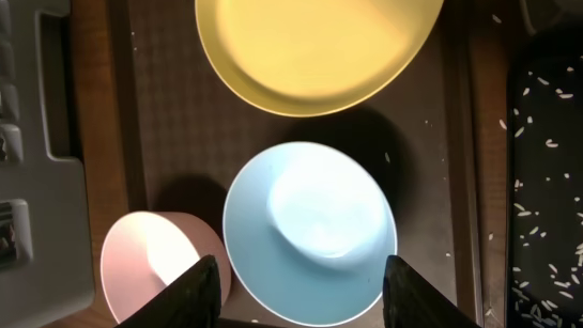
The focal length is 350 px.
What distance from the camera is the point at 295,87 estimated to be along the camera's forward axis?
0.26 metres

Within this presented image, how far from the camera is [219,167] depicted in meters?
0.30

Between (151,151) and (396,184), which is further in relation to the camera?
(151,151)

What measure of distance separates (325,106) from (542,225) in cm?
15.5

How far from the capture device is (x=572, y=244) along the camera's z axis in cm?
20.0

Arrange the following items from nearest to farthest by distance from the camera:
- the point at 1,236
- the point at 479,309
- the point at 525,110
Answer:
1. the point at 525,110
2. the point at 479,309
3. the point at 1,236

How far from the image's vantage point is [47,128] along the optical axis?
348 millimetres

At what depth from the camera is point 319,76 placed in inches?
10.01

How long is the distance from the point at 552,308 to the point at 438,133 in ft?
0.41

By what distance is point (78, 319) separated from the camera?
0.40 metres

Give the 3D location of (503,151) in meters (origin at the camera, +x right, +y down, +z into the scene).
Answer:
(0.131, -0.008, 0.211)

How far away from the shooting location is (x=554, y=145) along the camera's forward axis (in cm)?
20.0

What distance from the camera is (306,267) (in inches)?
10.54

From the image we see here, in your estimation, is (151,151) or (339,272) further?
(151,151)

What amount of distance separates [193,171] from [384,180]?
0.17 metres

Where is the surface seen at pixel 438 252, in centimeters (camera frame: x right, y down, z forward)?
(9.9, 6.0, 23.2)

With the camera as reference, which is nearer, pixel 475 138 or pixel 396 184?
pixel 475 138

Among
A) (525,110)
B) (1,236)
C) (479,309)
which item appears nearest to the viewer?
(525,110)

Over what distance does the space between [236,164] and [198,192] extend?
0.05 metres

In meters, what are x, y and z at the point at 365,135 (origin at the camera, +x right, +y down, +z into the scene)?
(0.053, -0.021, 0.246)

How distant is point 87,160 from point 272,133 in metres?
0.23

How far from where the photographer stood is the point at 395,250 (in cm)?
19.7

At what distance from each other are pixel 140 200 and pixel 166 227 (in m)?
0.06
